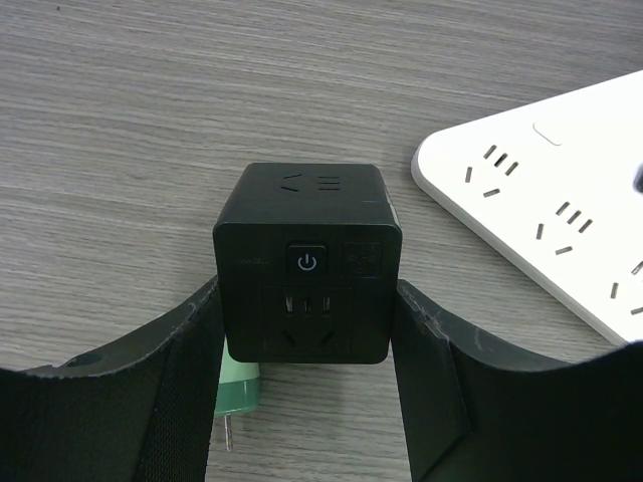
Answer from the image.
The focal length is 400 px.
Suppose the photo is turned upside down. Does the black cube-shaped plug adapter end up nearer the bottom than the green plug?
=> Yes
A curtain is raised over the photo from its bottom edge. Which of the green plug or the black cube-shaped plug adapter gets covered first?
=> The green plug
